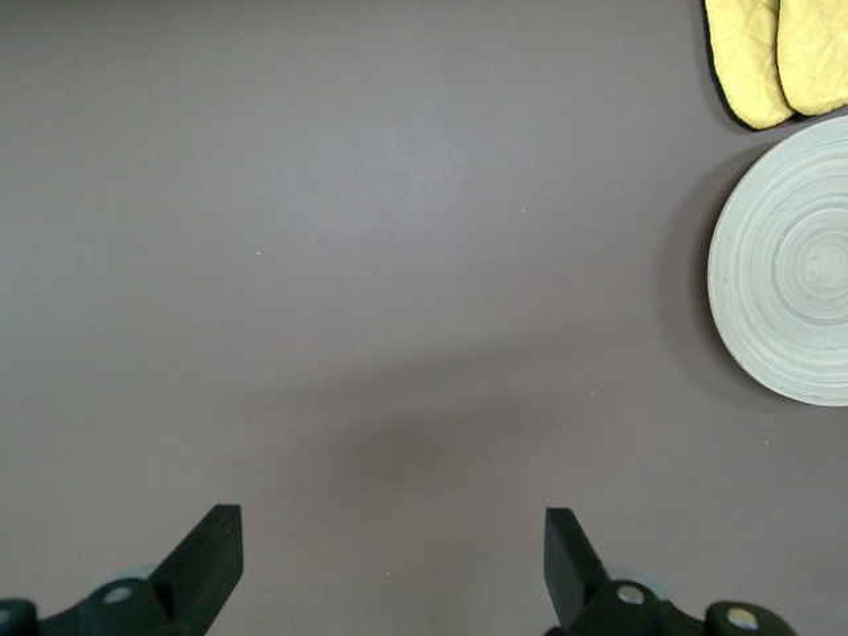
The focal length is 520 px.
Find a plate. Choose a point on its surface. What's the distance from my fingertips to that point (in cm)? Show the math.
Where the fingertips would meet: pixel (395, 518), depth ~ 16.4 cm
Plate: pixel (778, 251), depth ~ 53.5 cm
Forward = object depth - fingertip depth = 53.5 - 16.4 = 37.1 cm
Right of the fingertips ~ 37.8 cm
Down from the fingertips ~ -13.9 cm
Total distance = sqrt(forward**2 + right**2 + down**2) = sqrt(37.1**2 + 37.8**2 + (-13.9)**2) = 54.8 cm
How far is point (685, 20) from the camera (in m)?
0.517
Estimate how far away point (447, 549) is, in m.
0.586
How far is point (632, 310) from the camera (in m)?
0.557
